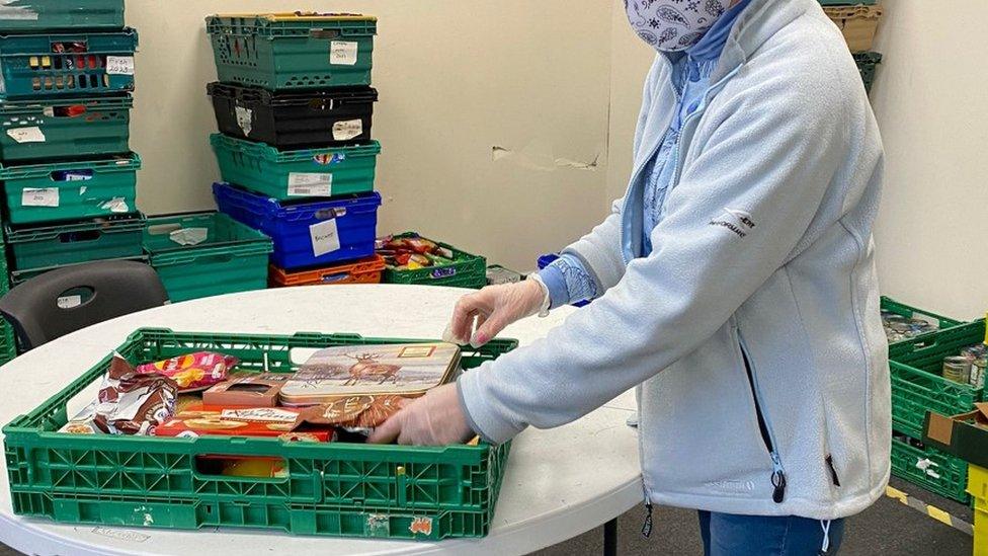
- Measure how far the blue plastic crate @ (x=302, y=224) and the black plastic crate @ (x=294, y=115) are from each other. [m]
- Around 0.346 m.
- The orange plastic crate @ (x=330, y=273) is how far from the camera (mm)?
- Around 4699 mm.
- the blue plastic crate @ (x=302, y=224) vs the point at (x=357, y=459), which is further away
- The blue plastic crate @ (x=302, y=224).
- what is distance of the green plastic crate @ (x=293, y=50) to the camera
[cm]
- Around 443.5 cm.
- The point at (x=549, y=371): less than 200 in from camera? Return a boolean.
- True
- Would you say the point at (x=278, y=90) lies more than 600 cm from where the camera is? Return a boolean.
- False
